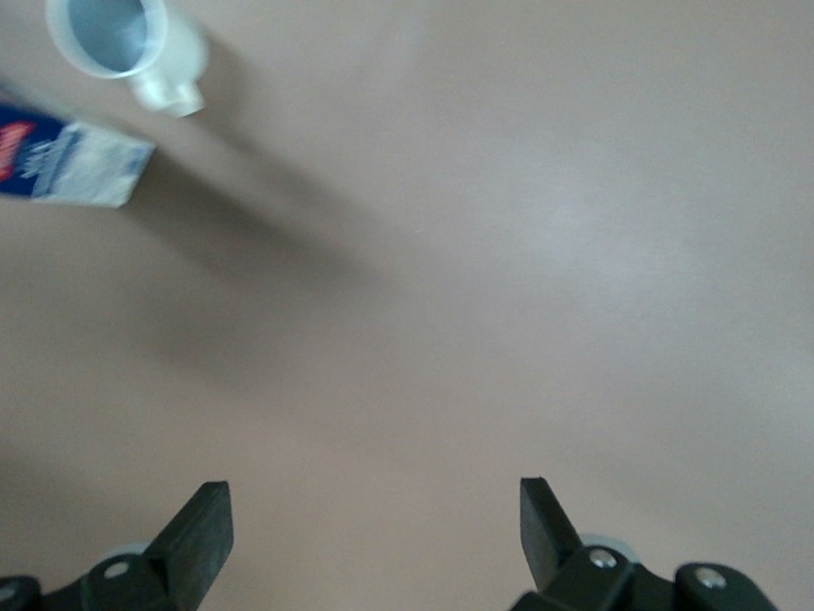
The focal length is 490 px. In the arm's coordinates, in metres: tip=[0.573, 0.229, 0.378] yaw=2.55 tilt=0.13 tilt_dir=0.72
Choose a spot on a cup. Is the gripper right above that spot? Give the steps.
Cup: at (162, 50)
Going straight down, the gripper lands at: (408, 279)
Gap right in the picture ≈ -0.199 m
Gap up in the picture ≈ 0.210 m
Picture right, in the arm's axes = (cos(yaw), sin(yaw)) = (cos(2.55), sin(2.55)) = (-0.830, 0.558)
Picture up, in the arm's axes = (-sin(yaw), cos(yaw)) = (-0.558, -0.830)
Move = gap right · picture right + gap up · picture up = -0.199 · (-0.830, 0.558) + 0.210 · (-0.558, -0.830) = (0.048, -0.285) m
New position = tip + move = (0.573, 0.229) + (0.048, -0.285) = (0.621, -0.056) m
Length of the move = √(0.048² + (-0.285)²) = 0.289 m
Lined up (within 0.02 m)? 0.289 ≥ 0.02, so no
